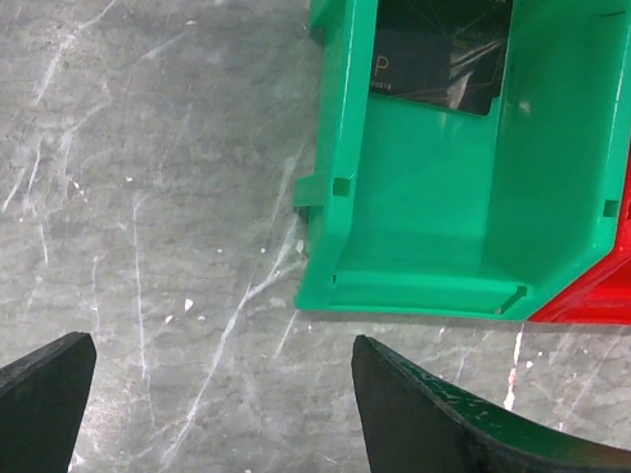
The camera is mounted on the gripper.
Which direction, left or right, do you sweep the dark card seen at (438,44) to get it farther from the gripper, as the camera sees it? right
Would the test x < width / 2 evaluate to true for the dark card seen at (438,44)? no
